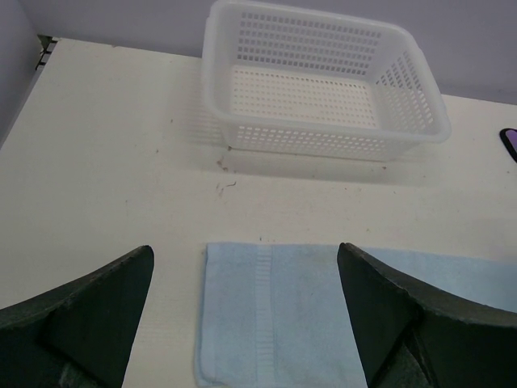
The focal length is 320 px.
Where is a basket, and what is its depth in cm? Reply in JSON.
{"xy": [300, 81], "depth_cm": 58.5}
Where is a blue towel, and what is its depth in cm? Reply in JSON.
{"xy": [275, 329], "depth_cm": 36.2}
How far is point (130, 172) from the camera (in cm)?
43.5
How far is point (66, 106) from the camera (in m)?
0.473
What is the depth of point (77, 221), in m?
0.389
